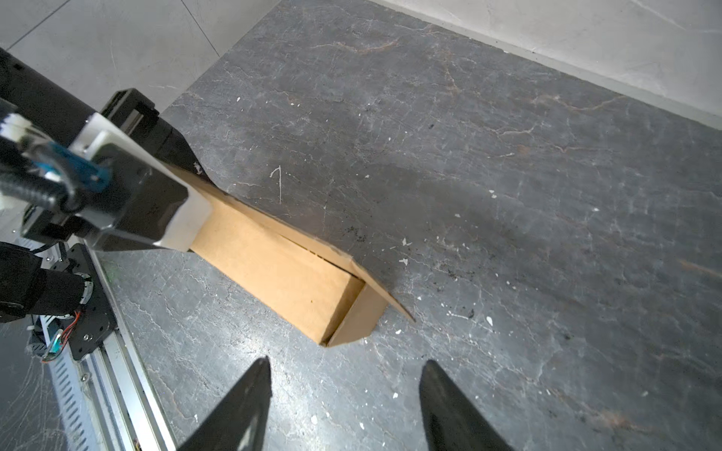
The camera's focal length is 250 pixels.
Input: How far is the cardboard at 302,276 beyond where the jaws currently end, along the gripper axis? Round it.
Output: Roughly 7 cm
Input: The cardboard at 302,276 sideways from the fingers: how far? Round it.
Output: Left 3 cm
